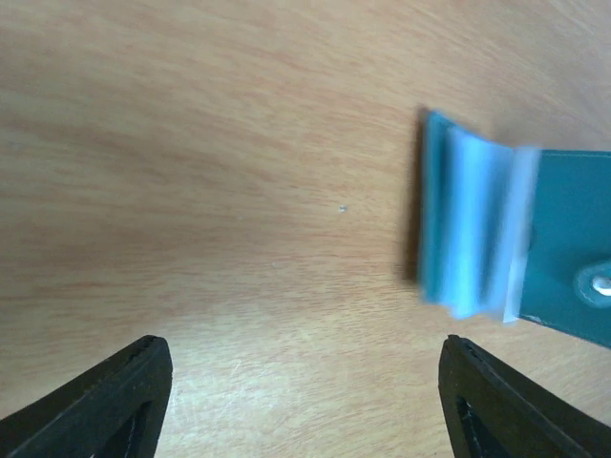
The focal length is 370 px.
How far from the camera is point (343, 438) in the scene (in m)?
0.177

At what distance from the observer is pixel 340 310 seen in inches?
6.97

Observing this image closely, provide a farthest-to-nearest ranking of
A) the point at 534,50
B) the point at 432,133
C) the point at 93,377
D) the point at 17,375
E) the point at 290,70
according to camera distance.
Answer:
the point at 534,50 → the point at 432,133 → the point at 290,70 → the point at 17,375 → the point at 93,377

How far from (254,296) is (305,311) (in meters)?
0.026

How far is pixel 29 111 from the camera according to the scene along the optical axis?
0.112 m

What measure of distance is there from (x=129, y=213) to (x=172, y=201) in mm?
15

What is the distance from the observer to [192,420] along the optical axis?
0.139m

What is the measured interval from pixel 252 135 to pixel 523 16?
0.247 m

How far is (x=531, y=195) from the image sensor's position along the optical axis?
0.656 ft

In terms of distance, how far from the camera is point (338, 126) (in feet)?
0.580

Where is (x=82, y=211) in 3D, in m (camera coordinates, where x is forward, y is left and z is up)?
(0.120, 0.071, 0.005)

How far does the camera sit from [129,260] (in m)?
0.127

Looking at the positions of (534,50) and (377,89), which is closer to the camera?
(377,89)

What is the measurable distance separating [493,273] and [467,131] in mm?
90

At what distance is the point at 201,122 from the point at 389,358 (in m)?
0.147

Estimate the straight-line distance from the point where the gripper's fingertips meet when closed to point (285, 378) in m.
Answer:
0.073

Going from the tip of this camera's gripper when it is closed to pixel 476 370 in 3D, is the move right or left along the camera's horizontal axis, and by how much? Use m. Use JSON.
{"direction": "right", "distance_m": 0.037}

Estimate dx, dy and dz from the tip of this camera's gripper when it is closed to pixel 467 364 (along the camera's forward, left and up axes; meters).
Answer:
(-0.011, -0.037, 0.002)

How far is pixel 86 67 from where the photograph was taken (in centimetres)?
12.0

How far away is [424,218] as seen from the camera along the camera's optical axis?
209 millimetres

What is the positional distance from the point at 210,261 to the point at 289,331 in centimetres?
4.8

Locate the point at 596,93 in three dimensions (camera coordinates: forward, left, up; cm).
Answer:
(34.0, -27.0, 12.1)

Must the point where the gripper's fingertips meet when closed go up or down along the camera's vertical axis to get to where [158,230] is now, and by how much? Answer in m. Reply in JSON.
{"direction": "up", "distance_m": 0.032}

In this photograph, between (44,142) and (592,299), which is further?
(592,299)

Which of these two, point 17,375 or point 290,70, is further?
point 290,70

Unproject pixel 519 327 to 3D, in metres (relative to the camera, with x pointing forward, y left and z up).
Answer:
(0.267, -0.156, -0.073)

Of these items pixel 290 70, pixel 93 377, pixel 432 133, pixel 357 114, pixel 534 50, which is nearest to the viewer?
pixel 93 377
